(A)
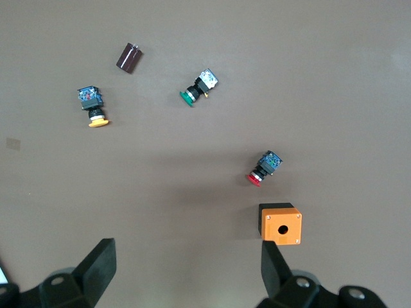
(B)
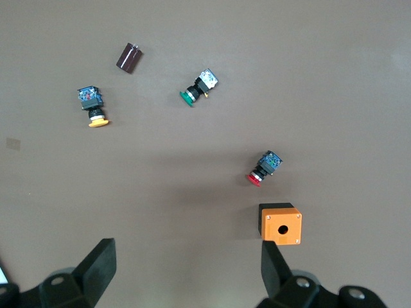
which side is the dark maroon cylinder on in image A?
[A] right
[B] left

[B]

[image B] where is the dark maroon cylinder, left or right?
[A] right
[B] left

[B]

